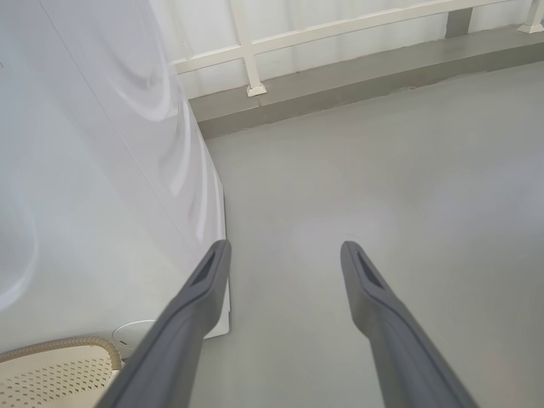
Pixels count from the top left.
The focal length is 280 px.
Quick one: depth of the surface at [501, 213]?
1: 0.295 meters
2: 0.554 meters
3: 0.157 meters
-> 2
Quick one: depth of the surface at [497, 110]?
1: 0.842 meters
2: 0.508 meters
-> 1
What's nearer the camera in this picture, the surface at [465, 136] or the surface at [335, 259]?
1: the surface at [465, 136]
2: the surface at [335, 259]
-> 2
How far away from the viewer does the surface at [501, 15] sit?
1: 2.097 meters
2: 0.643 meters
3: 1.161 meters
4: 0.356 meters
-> 3
